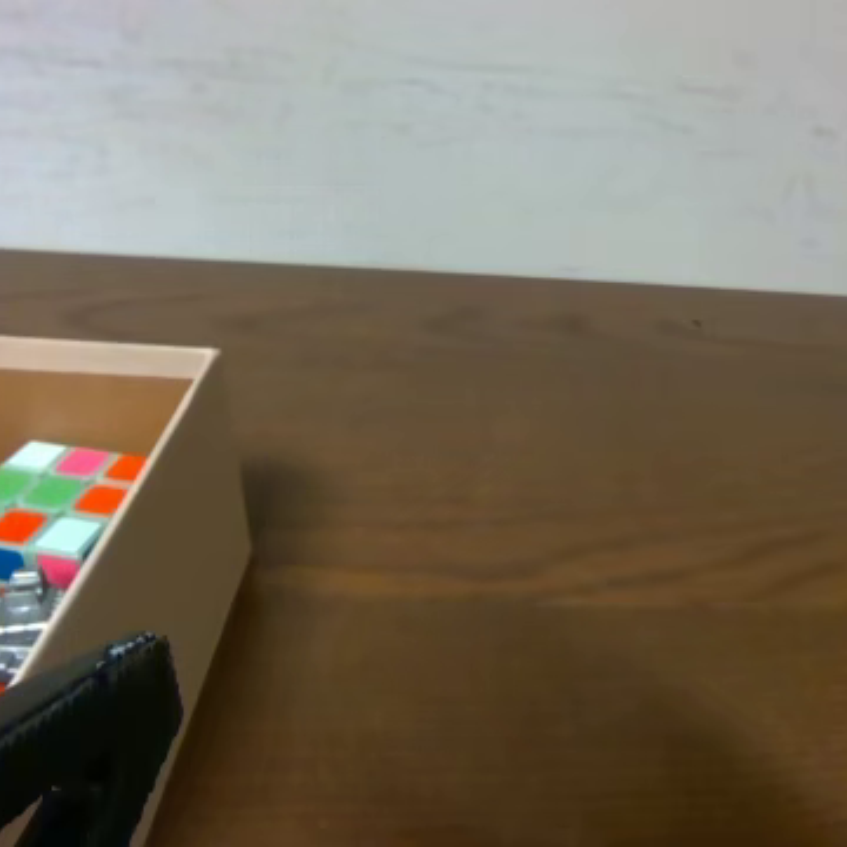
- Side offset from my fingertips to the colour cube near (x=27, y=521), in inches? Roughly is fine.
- 6 in to the left
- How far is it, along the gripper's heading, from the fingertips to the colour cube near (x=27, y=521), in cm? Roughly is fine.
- 14 cm
